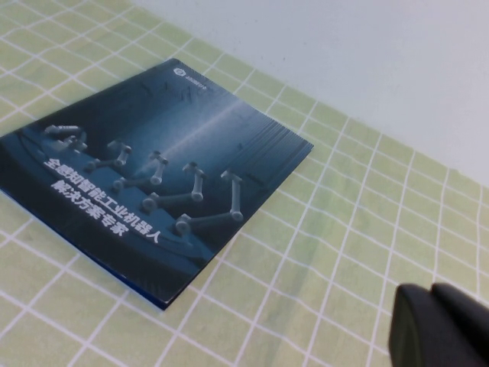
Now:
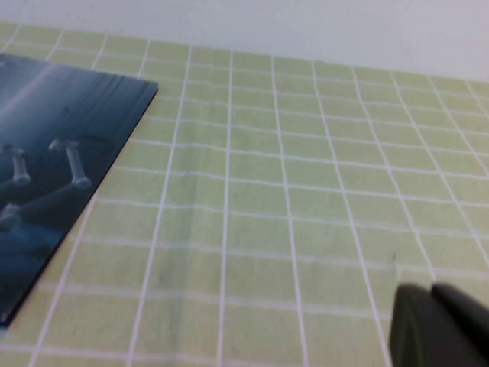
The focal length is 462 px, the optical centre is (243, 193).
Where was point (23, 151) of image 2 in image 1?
[203, 172]
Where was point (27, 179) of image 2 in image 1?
[201, 197]
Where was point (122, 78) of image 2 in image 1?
[288, 131]
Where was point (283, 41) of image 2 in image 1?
[429, 142]
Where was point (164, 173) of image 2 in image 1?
[294, 228]
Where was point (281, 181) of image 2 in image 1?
[383, 273]
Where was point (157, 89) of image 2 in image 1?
[310, 150]
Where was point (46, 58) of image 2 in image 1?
[234, 91]
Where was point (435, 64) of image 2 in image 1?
out of view
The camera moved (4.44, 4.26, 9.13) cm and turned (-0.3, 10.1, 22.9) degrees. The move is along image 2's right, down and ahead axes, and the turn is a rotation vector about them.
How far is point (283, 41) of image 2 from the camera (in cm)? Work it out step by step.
Same point in image 1: (429, 142)
Lens distortion: small
Corrected for the turn = (429, 142) rotated by (0.3, -10.1, -22.9) degrees = (309, 92)
Disparity in y = 92 - 41 = 51 px
Pixels from centre = 92 - 193 = -101 px
Depth = (focal length · move down - pixels from centre · move ahead) / disparity = (462 · 4.26 - (-101) · 9.13) / 51 = (1968.12 - (-922.13)) / 51 = 2890.25 / 51 = 56.7 cm
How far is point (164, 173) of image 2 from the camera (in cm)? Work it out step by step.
Same point in image 1: (294, 228)
Lens distortion: small
Corrected for the turn = (294, 228) rotated by (0.3, -10.1, -22.9) degrees = (224, 219)
Disparity in x = 224 - 164 = 60 px
Pixels from centre = 224 - 243 = -19 px
Depth = (focal length · move right - pixels from centre · move ahead) / disparity = (462 · 4.44 - (-19) · 9.13) / 60 = (2051.28 - (-173.47)) / 60 = 2224.75 / 60 = 37.1 cm
